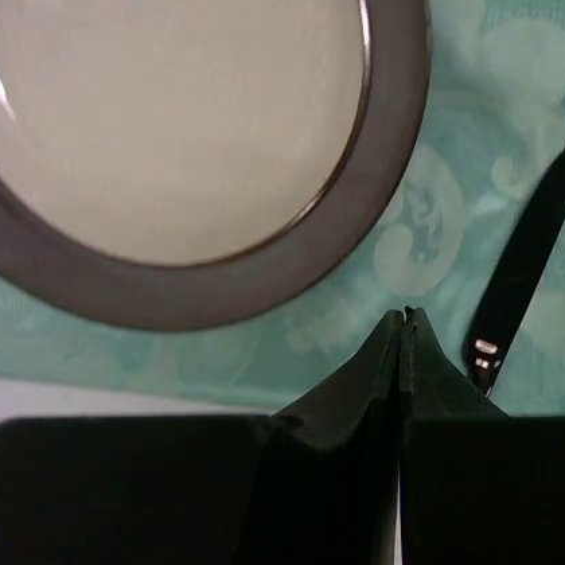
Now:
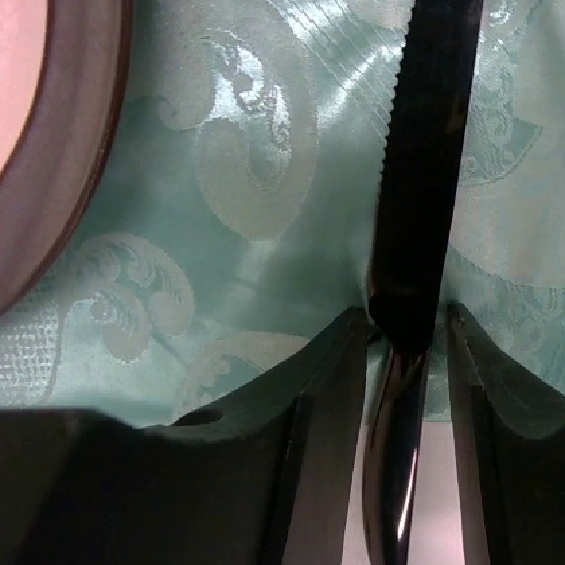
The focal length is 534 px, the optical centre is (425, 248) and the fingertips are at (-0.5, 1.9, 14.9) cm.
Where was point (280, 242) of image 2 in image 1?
[417, 297]
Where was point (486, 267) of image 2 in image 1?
[538, 342]
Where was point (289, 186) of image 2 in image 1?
[432, 267]
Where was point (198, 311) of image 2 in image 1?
[344, 330]
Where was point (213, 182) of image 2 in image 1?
[384, 254]
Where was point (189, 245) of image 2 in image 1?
[357, 288]
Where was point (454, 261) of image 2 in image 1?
[520, 335]
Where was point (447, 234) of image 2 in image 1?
[521, 318]
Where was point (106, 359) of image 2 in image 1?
[287, 351]
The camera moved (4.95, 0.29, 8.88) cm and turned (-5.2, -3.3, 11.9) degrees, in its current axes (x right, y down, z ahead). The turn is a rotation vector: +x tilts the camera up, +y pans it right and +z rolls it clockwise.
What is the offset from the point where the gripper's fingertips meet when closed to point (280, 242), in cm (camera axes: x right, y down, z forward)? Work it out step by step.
Same point in image 1: (417, 297)
Lens distortion: small
Corrected for the turn = (417, 297) rotated by (5.2, 3.3, -11.9) degrees = (453, 246)
Disparity in x = 453 - 280 = 173 px
Pixels from centre = 453 - 425 = 28 px
Depth = (focal length × move right - pixels from centre × move ahead) / disparity = (534 × 4.95 - 28 × 8.88) / 173 = (2643.3 - 248.64) / 173 = 2394.66 / 173 = 13.8 cm
Right of the camera = (x - centre x) × depth / focal length = (280 - 425) × 13.8 / 534 = -3.7 cm
Down from the camera = (y - centre y) × depth / focal length = (242 - 248) × 13.8 / 534 = -0.2 cm
From the fingertips = (right, down, depth) - fingertips = (-3.7, -0.2, 13.8) - (-0.5, 1.9, 14.9) = (-3.2, -2.1, -1.1) cm
Between the fingers? no
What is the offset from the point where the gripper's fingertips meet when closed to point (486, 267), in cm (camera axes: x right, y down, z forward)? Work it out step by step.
Same point in image 1: (538, 342)
Lens distortion: small
Corrected for the turn = (538, 342) rotated by (5.2, 3.3, -11.9) degrees = (581, 266)
Disparity in x = 581 - 486 = 95 px
Pixels from centre = 581 - 425 = 156 px
Depth = (focal length × move right - pixels from centre × move ahead) / disparity = (534 × 4.95 - 156 × 8.88) / 95 = (2643.3 - 1385.28) / 95 = 1258.02 / 95 = 13.2 cm
Right of the camera = (x - centre x) × depth / focal length = (486 - 425) × 13.2 / 534 = 1.5 cm
Down from the camera = (y - centre y) × depth / focal length = (267 - 248) × 13.2 / 534 = 0.5 cm
From the fingertips = (right, down, depth) - fingertips = (1.5, 0.5, 13.2) - (-0.5, 1.9, 14.9) = (2.0, -1.4, -1.7) cm
Between the fingers? no
